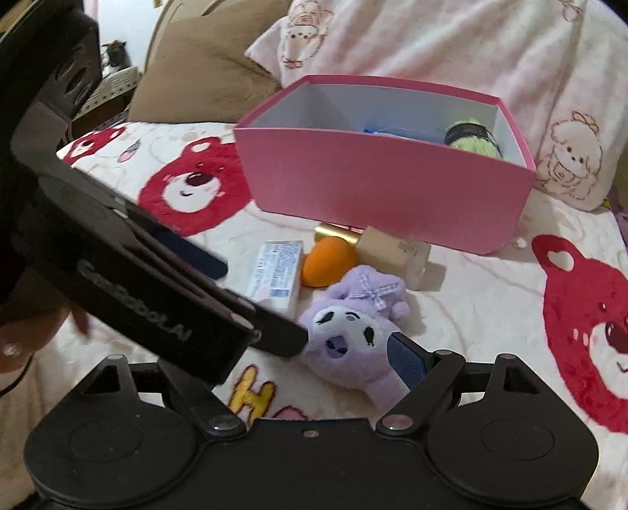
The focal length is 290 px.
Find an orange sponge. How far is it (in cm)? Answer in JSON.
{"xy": [332, 257], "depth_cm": 24.5}
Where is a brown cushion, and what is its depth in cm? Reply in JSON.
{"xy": [201, 77], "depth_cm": 51.4}
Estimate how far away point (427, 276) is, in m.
0.256
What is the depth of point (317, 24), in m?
0.357
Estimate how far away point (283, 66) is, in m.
0.419
